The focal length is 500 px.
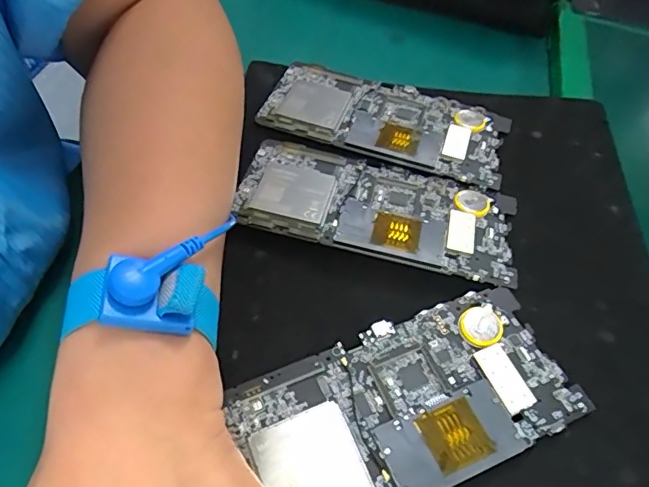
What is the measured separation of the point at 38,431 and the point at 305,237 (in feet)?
0.489

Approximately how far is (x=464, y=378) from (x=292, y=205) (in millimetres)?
123

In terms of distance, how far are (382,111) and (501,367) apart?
0.179 meters

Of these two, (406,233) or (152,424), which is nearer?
(152,424)

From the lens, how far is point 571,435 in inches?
8.41

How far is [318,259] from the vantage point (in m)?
0.260

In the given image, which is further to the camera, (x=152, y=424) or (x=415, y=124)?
(x=415, y=124)

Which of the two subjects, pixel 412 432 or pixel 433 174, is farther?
pixel 433 174

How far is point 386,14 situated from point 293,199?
0.782 feet

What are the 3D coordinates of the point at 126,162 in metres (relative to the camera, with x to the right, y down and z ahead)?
(-0.084, -0.034, 0.210)

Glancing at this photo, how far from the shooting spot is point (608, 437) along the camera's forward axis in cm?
21.4

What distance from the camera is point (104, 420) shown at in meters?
0.163

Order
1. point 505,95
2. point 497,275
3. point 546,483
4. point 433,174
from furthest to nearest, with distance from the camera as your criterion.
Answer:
point 505,95, point 433,174, point 497,275, point 546,483

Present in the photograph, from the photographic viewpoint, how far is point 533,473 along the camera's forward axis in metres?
0.202

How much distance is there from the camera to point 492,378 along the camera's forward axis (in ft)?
0.731

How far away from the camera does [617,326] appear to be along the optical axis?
0.794ft

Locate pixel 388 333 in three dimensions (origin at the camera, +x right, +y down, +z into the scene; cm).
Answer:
(3.0, 4.3, 23.6)

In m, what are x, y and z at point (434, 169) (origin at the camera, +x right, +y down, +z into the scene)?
(0.066, -0.044, 0.295)

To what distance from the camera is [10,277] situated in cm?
20.2

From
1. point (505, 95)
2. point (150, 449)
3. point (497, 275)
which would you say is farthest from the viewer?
point (505, 95)

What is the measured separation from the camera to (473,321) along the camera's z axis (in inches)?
9.34

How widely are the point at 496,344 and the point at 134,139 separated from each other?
0.187m

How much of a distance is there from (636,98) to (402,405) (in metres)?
0.406
